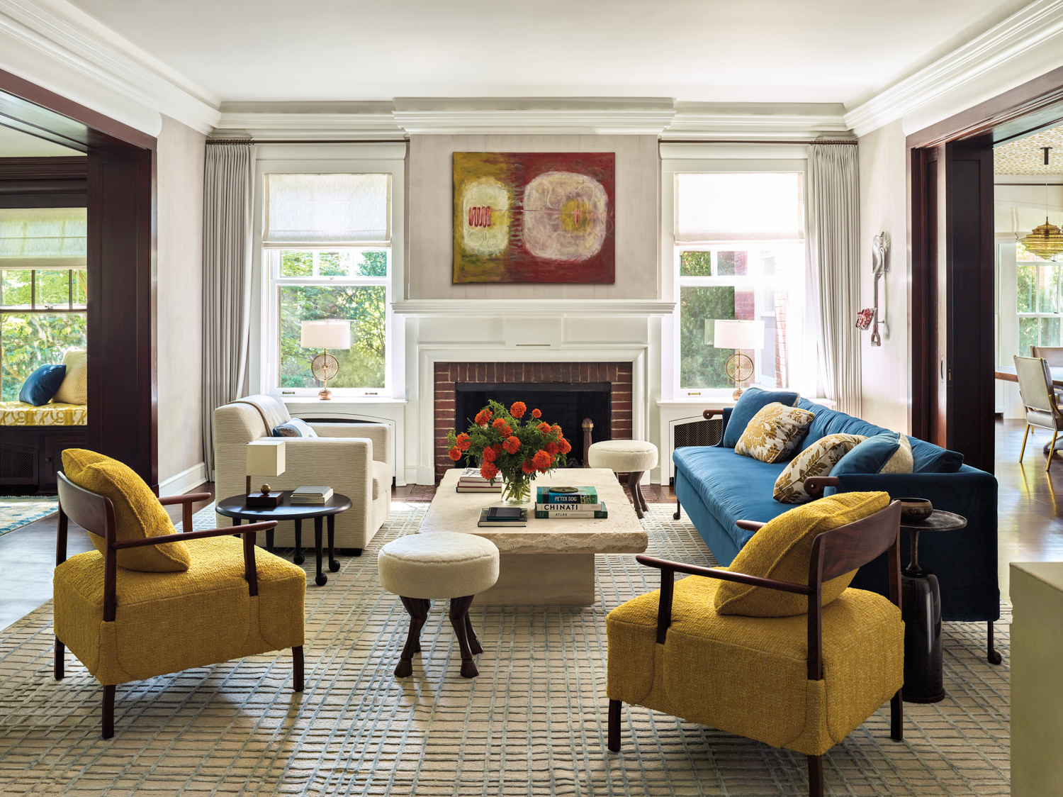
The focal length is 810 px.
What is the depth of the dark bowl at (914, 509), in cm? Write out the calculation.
Opposite edges: (901, 509), (933, 509)
Physical size: about 10.4 cm
Size in pixels = 933 - 901 = 32 px
Distance = focal length * physical size / size in pixels = 810 * 10.4 / 32 = 263.2 cm
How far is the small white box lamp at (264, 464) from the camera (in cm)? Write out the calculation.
Opposite edges: (266, 437), (266, 506)
Physical size: about 33.5 cm
Size in pixels = 506 - 437 = 69 px
Distance = focal length * physical size / size in pixels = 810 * 33.5 / 69 = 393.3 cm
